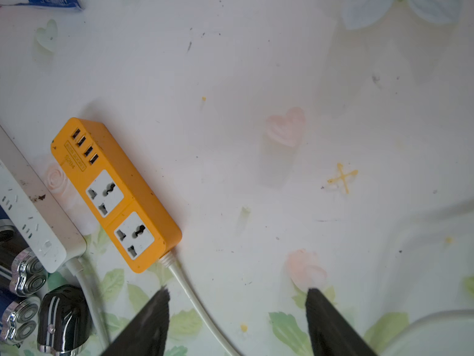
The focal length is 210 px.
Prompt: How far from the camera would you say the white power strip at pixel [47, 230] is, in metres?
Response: 0.235 m

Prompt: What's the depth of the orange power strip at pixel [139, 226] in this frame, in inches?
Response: 8.1 in

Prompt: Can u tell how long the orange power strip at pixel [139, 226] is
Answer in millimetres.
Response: 161 mm

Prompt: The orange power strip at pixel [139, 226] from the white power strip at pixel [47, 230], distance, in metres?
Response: 0.124 m

